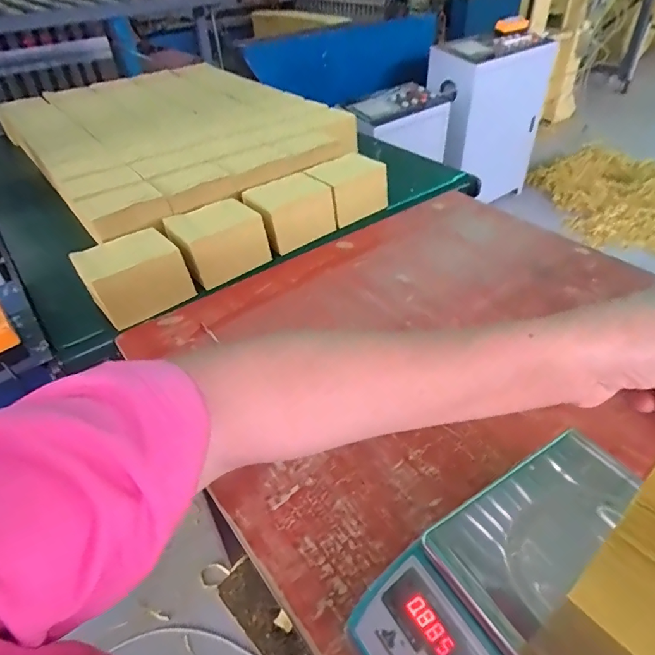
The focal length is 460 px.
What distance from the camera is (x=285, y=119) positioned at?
54.95 inches

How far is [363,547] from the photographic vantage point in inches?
20.78

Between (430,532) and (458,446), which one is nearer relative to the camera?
(430,532)

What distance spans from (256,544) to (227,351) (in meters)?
0.349

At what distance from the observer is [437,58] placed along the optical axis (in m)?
2.332

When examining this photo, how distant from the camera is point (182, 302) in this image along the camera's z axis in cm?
90.6

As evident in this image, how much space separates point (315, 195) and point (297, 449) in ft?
2.603

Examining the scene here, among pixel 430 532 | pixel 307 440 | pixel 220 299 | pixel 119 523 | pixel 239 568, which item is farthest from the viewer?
pixel 239 568

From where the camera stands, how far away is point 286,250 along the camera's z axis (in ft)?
3.309

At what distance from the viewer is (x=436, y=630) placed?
0.405 m

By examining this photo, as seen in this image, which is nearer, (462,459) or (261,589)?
(462,459)

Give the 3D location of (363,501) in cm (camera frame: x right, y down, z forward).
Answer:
(4.4, 21.5, 57.3)

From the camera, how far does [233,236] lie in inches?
35.67

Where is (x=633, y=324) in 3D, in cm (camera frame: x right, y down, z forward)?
(16.1, -0.1, 24.3)

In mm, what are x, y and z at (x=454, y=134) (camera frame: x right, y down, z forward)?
(680, -1028, 2478)

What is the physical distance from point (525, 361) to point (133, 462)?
0.208 m

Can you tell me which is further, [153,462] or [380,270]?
[380,270]

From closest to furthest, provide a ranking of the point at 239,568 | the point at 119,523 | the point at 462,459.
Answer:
the point at 119,523
the point at 462,459
the point at 239,568

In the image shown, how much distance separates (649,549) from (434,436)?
0.330m

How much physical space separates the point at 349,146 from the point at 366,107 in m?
1.023

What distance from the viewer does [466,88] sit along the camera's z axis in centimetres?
234.6

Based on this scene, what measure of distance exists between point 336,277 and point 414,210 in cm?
31.1

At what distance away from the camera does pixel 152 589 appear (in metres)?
1.268
